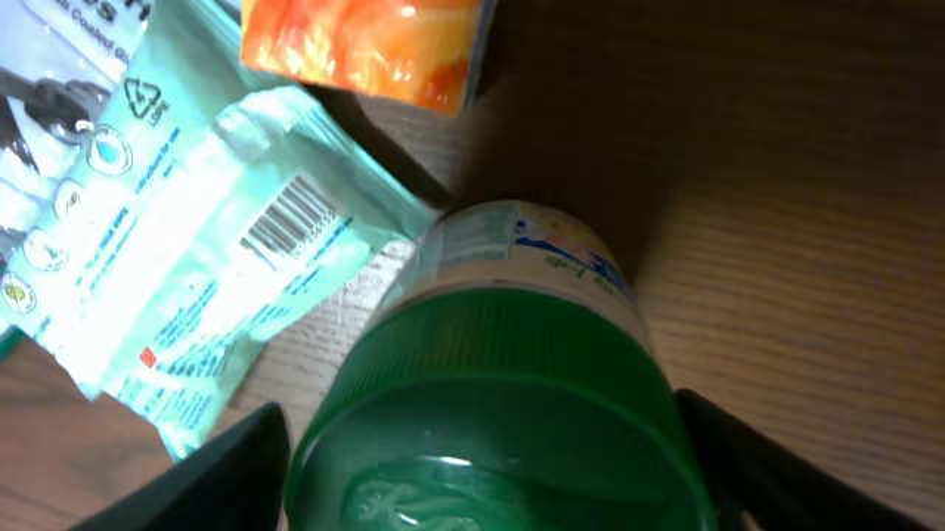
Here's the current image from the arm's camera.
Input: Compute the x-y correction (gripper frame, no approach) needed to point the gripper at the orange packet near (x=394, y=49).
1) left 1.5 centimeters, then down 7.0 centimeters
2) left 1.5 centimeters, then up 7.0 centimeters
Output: 2
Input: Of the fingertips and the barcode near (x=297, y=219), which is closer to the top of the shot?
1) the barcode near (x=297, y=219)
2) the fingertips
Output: 1
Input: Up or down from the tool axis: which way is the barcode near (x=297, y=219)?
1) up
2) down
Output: 1
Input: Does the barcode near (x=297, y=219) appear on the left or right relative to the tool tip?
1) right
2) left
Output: 2
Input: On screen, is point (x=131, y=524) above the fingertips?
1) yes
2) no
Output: 2
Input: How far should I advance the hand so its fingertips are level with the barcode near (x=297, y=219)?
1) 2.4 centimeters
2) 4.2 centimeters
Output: 2
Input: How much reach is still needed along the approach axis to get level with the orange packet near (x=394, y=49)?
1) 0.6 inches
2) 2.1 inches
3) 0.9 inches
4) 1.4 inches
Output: 4
